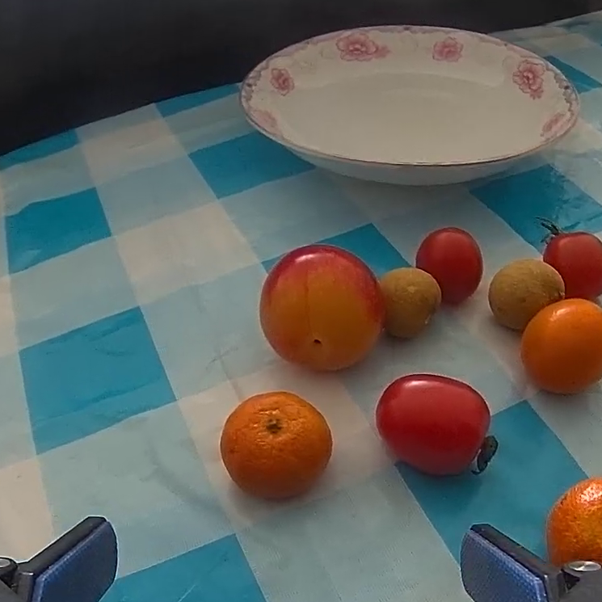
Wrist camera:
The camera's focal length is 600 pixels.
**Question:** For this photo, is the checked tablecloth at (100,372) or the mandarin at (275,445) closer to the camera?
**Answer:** mandarin

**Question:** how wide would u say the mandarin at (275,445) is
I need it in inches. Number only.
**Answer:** 1.3

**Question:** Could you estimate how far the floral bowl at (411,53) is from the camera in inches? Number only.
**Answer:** 13.6

